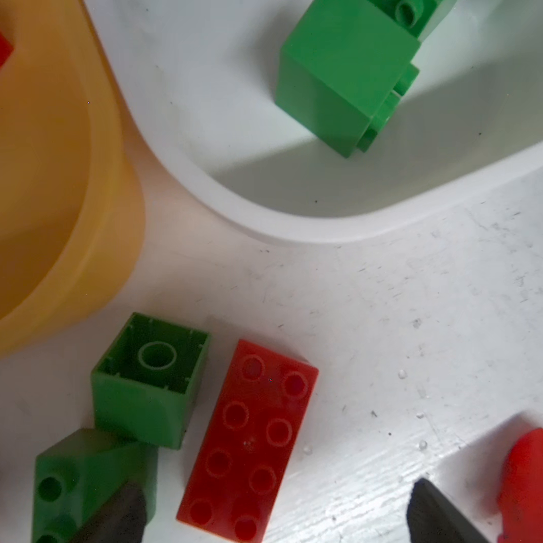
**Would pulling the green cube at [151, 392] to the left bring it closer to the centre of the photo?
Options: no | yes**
no

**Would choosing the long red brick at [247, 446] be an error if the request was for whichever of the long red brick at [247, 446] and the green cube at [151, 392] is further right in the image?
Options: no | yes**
no

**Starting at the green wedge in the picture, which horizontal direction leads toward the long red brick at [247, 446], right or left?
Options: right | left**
right

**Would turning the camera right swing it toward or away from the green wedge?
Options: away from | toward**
away from

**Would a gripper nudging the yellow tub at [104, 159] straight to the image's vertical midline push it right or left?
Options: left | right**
right

